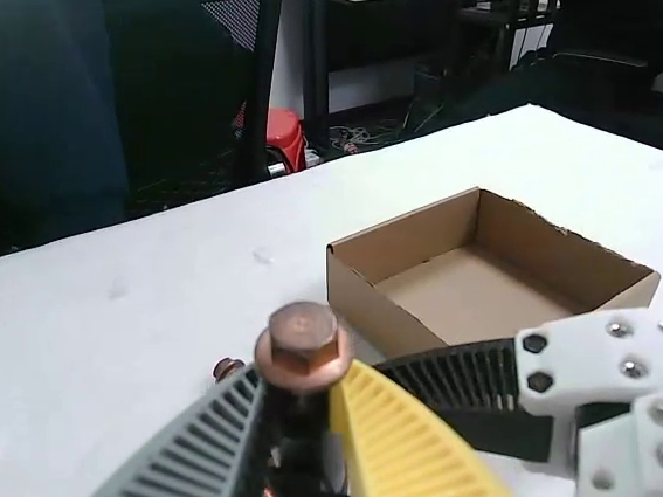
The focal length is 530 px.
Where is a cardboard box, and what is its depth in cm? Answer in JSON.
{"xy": [468, 268], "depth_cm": 46.2}
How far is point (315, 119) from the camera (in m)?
2.416
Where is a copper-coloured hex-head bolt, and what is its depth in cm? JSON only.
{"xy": [304, 350], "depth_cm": 11.1}
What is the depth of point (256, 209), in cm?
56.5
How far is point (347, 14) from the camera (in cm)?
231.9
